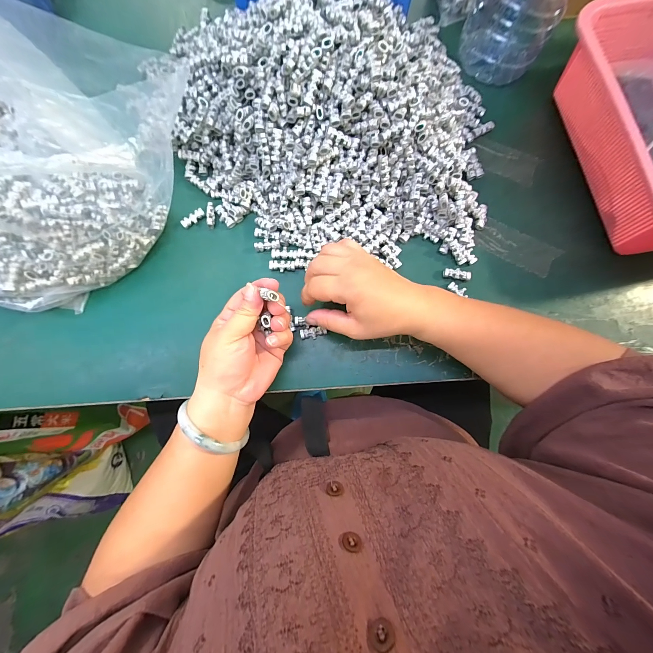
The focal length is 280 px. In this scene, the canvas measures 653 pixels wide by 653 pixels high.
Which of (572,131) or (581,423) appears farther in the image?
(572,131)

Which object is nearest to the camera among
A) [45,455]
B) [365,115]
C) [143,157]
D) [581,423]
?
[581,423]

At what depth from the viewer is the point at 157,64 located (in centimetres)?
37.3

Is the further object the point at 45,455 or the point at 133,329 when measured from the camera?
the point at 45,455

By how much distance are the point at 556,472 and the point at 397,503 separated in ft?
0.418

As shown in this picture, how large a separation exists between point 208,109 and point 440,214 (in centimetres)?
29.2

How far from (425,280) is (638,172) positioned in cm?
21.7

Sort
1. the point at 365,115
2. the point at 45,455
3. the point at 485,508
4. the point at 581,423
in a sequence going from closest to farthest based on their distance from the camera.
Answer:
the point at 485,508 < the point at 581,423 < the point at 365,115 < the point at 45,455

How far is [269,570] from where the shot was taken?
0.546 feet

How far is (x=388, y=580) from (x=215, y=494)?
16.5cm

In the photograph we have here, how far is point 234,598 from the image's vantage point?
0.527 ft

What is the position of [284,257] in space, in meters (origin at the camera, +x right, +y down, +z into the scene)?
(-0.050, -0.081, 0.328)

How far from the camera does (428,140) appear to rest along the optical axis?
308 millimetres

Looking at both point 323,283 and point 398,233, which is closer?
point 323,283

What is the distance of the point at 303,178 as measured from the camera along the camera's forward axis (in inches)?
12.47

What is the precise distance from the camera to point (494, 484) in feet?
0.633

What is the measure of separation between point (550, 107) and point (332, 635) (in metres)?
0.591

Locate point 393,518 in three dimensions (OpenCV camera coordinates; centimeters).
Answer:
(4.6, 13.2, 19.2)

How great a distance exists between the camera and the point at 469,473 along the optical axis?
0.204 meters

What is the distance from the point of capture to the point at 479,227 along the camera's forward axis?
339mm

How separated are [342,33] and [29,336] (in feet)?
1.532

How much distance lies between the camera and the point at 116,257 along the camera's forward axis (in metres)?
0.304

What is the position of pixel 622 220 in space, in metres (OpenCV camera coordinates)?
(0.328, -0.117, 0.309)
